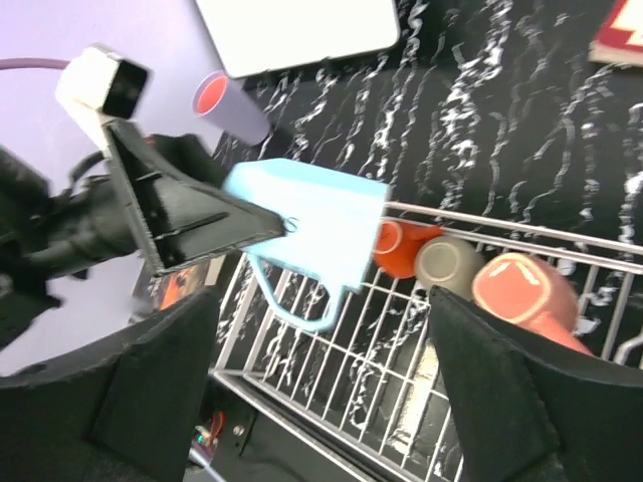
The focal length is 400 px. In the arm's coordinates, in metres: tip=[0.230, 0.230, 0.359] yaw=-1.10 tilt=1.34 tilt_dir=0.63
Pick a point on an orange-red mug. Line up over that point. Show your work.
Orange-red mug: at (400, 240)
Going straight down, the gripper lands at: (511, 373)
Offset right in the picture ≈ -0.065 m
Offset up in the picture ≈ 0.130 m
Picture right, in the arm's axes = (cos(yaw), sin(yaw)) = (cos(-1.10), sin(-1.10)) = (0.454, -0.891)
Picture up, in the arm's axes = (-sin(yaw), cos(yaw)) = (0.891, 0.454)
Move = offset right × picture right + offset up × picture up = -0.065 × (0.454, -0.891) + 0.130 × (0.891, 0.454) = (0.086, 0.117) m
Goal = tip + move = (0.230, 0.230) + (0.086, 0.117) = (0.316, 0.347) m
Length of the move = √(0.086² + 0.117²) = 0.145 m
Already lined up (within 0.02 m)? 0.145 ≥ 0.02, so no
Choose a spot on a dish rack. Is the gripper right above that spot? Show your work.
Dish rack: at (363, 382)
Going straight down, the gripper lands at: (511, 373)
Offset right in the picture ≈ -0.175 m
Offset up in the picture ≈ 0.002 m
Picture right, in the arm's axes = (cos(yaw), sin(yaw)) = (cos(-1.10), sin(-1.10)) = (0.454, -0.891)
Picture up, in the arm's axes = (-sin(yaw), cos(yaw)) = (0.891, 0.454)
Move = offset right × picture right + offset up × picture up = -0.175 × (0.454, -0.891) + 0.002 × (0.891, 0.454) = (-0.078, 0.157) m
Goal = tip + move = (0.230, 0.230) + (-0.078, 0.157) = (0.152, 0.387) m
Length of the move = √((-0.078)² + 0.157²) = 0.175 m
Lined up (within 0.02 m)? 0.175 ≥ 0.02, so no
